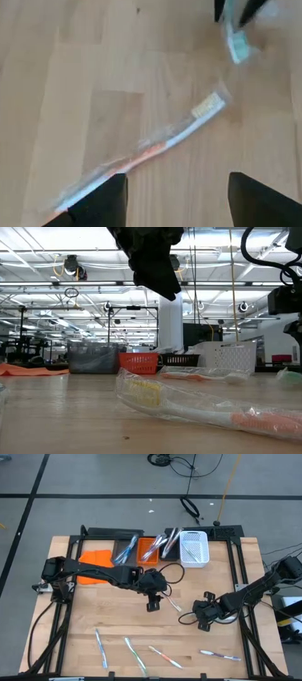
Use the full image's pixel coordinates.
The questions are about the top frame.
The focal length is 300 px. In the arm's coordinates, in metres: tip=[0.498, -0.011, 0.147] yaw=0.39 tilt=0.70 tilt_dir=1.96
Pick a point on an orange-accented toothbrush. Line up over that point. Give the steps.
Orange-accented toothbrush: pixel (146, 155)
Where the gripper would land: (161, 214)
Gap right in the picture ≈ -0.012 m
Gap up in the picture ≈ 0.049 m
Picture right, in the arm's axes = (cos(yaw), sin(yaw)) = (cos(0.39), sin(0.39)) = (0.925, 0.380)
Picture up, in the arm's axes = (-sin(yaw), cos(yaw)) = (-0.380, 0.925)
Move = gap right · picture right + gap up · picture up = -0.012 · (0.925, 0.380) + 0.049 · (-0.380, 0.925) = (-0.030, 0.041) m
New position = tip + move = (0.498, -0.011) + (-0.030, 0.041) = (0.468, 0.030) m
Distance to move = √((-0.030)² + 0.041²) = 0.051 m
Lined up already (within 0.02 m)? 0.051 ≥ 0.02, so no
